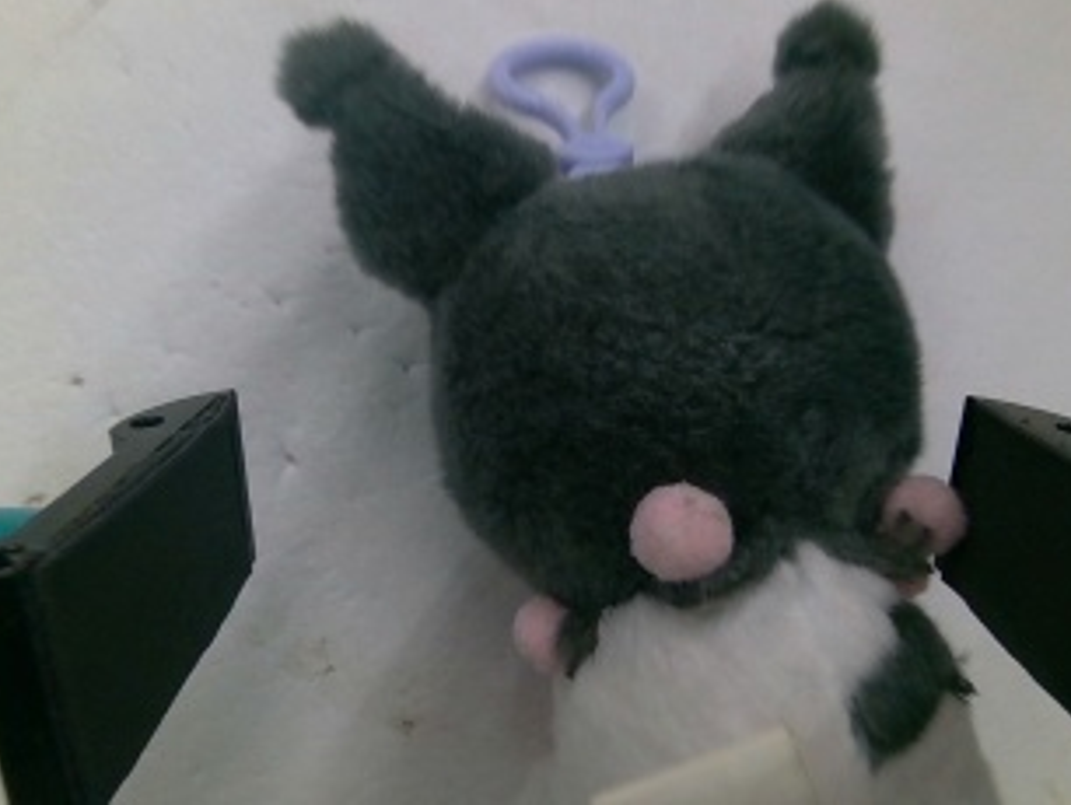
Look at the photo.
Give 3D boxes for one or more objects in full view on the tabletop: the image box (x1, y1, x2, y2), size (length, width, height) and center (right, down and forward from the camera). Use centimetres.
- black plush toy keychain: [280, 0, 970, 766]; [9.2, 8.0, 5.6]; [1.0, -0.6, 10.5] cm

